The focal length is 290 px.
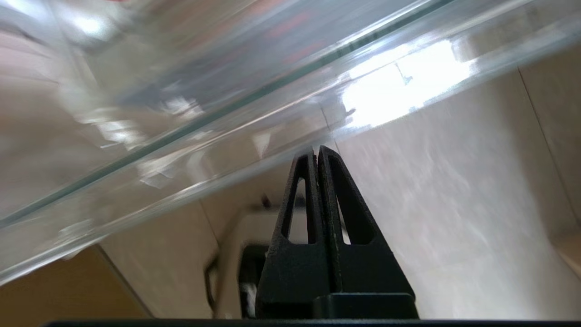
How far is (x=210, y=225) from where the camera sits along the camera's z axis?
4.096 feet

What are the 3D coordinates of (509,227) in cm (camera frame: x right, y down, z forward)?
(70.5, 20.7, 93.5)

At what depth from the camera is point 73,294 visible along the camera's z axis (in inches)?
48.30

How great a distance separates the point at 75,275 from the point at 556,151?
1882 millimetres

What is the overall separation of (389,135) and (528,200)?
47.4cm

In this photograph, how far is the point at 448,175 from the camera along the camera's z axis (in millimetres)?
971

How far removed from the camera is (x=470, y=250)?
0.973 meters

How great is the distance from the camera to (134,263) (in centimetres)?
138.1

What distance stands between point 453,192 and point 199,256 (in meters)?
1.032

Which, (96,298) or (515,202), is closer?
(515,202)

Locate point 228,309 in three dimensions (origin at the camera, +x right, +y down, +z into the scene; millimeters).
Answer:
(-190, 443, 887)

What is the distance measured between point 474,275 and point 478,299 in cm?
8.5

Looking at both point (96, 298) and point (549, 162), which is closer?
point (549, 162)

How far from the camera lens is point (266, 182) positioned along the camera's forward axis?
1154 mm

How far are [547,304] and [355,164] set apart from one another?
2.450 ft

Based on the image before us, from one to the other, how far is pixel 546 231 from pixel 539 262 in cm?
10.1

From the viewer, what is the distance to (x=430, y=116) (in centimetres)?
96.9

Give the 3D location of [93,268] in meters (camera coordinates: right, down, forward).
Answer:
(-0.912, 0.483, 1.344)

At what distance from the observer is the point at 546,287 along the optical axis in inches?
36.12

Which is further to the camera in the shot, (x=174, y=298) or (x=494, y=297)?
(x=174, y=298)

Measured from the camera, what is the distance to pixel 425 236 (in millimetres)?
1011
